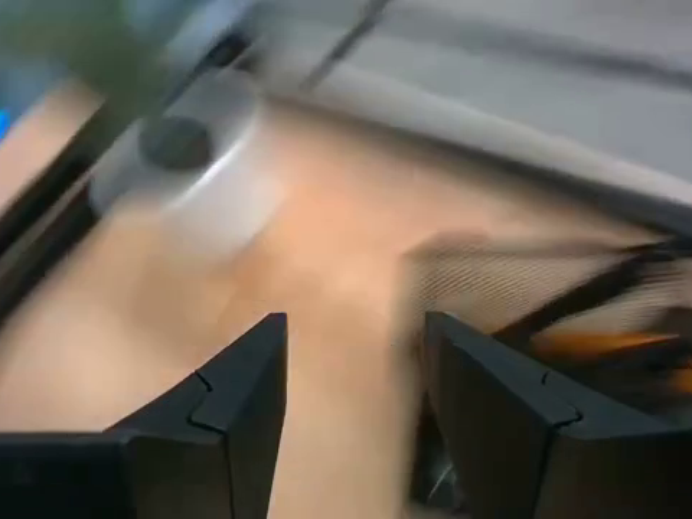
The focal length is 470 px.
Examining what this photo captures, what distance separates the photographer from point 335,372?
28.0 cm

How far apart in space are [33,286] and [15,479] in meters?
0.392

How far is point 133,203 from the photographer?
0.285 meters

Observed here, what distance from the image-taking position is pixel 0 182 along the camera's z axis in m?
0.428

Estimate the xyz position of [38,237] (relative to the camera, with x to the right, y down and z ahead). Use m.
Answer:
(-0.252, -0.018, 0.368)

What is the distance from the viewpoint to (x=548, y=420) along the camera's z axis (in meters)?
0.063

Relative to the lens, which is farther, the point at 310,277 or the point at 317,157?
the point at 317,157

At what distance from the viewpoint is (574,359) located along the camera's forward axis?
0.222 metres

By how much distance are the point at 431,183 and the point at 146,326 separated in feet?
0.732

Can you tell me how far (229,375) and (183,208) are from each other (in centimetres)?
23.6

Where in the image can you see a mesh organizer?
(538, 289)

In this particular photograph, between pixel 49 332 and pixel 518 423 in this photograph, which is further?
pixel 49 332

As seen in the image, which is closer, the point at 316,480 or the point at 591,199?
the point at 316,480

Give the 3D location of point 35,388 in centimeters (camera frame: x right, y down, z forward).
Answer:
(-21.9, 9.1, 31.7)

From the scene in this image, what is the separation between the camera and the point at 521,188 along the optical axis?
0.312 meters

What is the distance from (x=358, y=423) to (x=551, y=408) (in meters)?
0.212

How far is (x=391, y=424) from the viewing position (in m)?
0.260

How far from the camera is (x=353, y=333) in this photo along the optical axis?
289 mm
